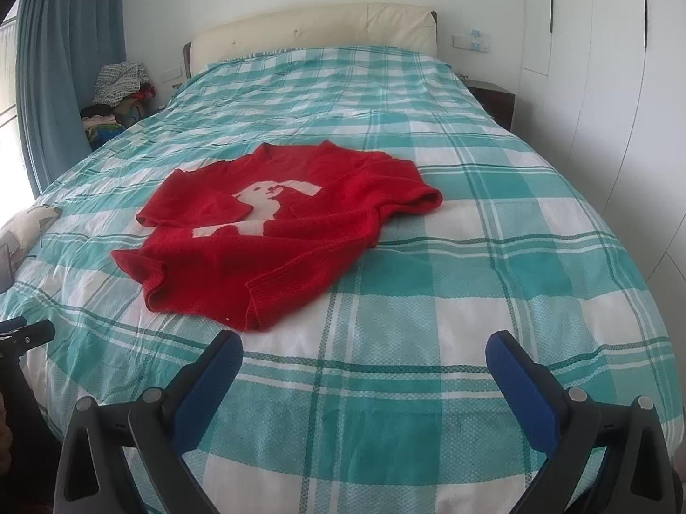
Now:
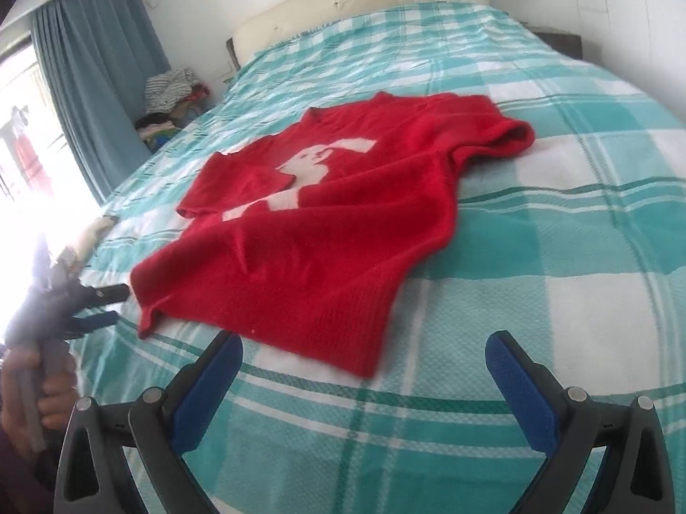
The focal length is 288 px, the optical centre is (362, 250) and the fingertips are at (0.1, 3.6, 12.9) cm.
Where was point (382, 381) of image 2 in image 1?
[331, 354]
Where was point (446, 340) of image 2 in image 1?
[368, 332]
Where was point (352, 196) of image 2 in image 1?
[305, 233]
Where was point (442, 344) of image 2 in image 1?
[366, 334]
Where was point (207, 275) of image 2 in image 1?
[183, 280]
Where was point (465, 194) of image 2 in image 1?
[384, 238]
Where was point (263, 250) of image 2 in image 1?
[239, 266]
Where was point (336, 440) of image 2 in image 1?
[306, 393]
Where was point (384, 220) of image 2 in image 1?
[329, 253]
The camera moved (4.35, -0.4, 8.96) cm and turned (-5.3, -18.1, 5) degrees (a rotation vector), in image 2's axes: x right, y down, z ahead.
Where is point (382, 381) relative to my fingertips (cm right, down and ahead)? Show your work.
In image 1: (331, 354)
Lens distortion: small
With the camera's turn undone = (331, 354) rotated by (5.3, 18.1, -5) degrees = (431, 325)
Parallax in y = 325 − 381 = -56 px
Pixels from centre = 325 − 250 = 75 px
Depth = (focal length × move down − pixels from centre × move ahead) / parallax = (288 × (-0.4) − 75 × 8.96) / (-56) = (-115.2 − 672) / (-56) = -787.2 / (-56) = 14.1 cm
Right of the camera ≈ 1.0 cm
Down from the camera ≈ 6.9 cm
Offset = (right, down, depth) − fingertips = (1.0, 6.9, 14.1) − (0.1, 3.6, 12.9) = (0.9, 3.3, 1.2) cm
If I closed now, would that point be between the fingertips? no
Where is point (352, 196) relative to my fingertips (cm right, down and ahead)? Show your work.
In image 1: (305, 233)
Lens distortion: small
With the camera's turn undone = (305, 233) rotated by (5.3, 18.1, -5) degrees = (394, 207)
Parallax in x = 394 − 352 = 42 px
Pixels from centre = 394 − 362 = 32 px
Depth = (focal length × move right − pixels from centre × move ahead) / parallax = (288 × 4.35 − 32 × 8.96) / 42 = (1252.8 − 286.72) / 42 = 966.08 / 42 = 23.0 cm
Right of the camera = (x − centre x) × depth / focal length = (352 − 362) × 23.0 / 288 = -0.8 cm
Down from the camera = (y − centre y) × depth / focal length = (196 − 250) × 23.0 / 288 = -4.3 cm
Offset = (right, down, depth) − fingertips = (-0.8, -4.3, 23.0) − (0.1, 3.6, 12.9) = (-0.9, -7.9, 10.1) cm
If I closed now, would that point be between the fingertips? no
